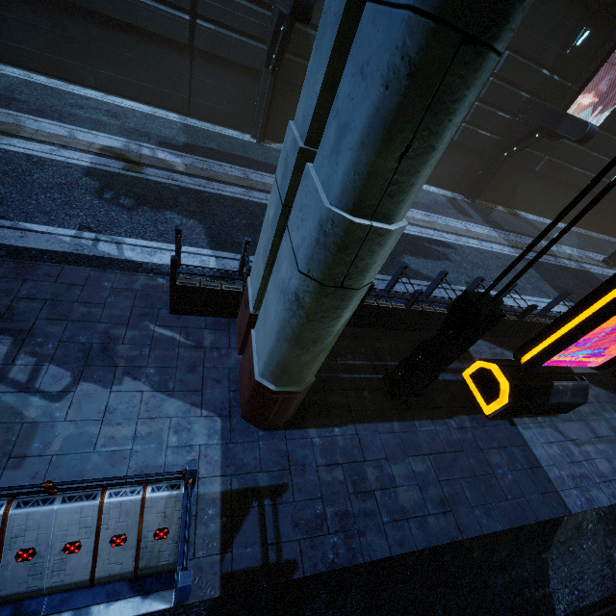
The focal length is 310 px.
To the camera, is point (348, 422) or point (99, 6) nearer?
point (348, 422)

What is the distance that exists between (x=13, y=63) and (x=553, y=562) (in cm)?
2005

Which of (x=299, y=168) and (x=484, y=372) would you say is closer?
(x=299, y=168)

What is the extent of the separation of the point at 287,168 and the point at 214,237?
470cm

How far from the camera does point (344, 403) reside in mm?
5496

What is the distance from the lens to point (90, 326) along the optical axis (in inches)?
196

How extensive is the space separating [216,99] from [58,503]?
45.8 feet

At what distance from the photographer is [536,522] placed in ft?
17.0

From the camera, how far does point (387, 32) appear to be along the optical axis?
5.74 ft

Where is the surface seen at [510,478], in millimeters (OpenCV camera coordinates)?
(3633, 3064, 5523)

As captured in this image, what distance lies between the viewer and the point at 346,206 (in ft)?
7.45

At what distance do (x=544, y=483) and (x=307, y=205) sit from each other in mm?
6727

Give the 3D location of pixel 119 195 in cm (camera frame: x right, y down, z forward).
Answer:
(-461, -275, 755)

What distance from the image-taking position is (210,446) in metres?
4.32

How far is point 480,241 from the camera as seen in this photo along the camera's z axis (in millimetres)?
13500

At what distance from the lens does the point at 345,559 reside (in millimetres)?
3906

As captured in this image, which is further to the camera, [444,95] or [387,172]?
[387,172]

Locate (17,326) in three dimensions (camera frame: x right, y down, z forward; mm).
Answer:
(-4339, 281, 4605)

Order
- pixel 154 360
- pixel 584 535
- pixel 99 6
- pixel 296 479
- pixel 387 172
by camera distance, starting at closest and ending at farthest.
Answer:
pixel 387 172 < pixel 296 479 < pixel 154 360 < pixel 584 535 < pixel 99 6

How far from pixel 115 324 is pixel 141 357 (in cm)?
79

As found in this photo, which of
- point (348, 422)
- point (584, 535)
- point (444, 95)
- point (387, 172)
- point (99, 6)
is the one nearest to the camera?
point (444, 95)

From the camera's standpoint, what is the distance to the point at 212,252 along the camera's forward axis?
7.19 m

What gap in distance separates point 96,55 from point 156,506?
14507 millimetres
